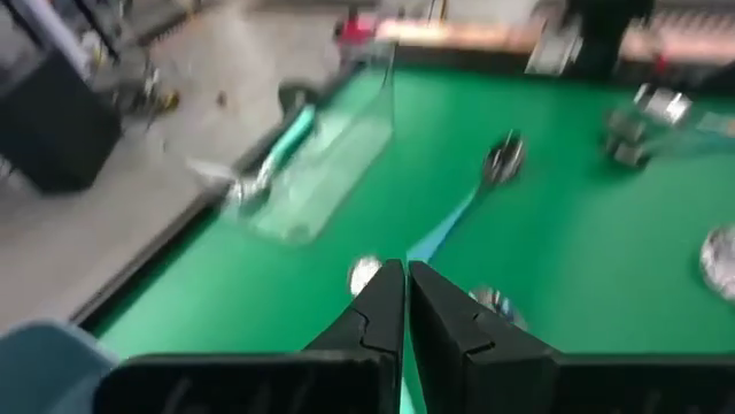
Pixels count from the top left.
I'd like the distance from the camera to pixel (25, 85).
1.822 m, roughly.
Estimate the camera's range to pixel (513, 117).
Close to 0.494 m.
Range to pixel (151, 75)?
About 2.869 m.
